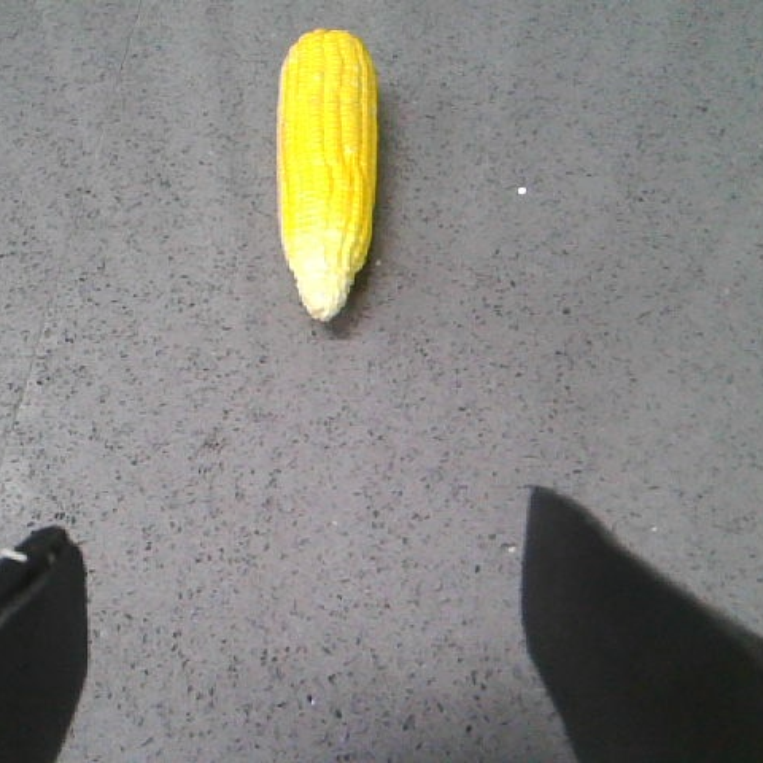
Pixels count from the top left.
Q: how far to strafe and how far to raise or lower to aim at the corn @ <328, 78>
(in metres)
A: 0.012 metres to the right, 0.066 metres up
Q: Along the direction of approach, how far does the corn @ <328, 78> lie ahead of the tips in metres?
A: 0.312 metres
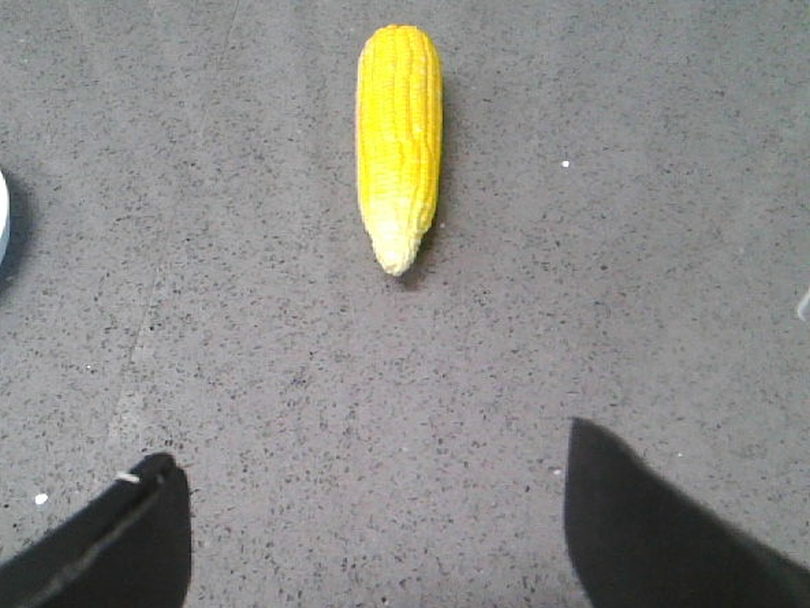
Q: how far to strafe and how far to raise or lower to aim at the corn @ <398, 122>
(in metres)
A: 0.011 metres to the right, 0.039 metres up
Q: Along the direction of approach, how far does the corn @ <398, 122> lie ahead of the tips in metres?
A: 0.276 metres
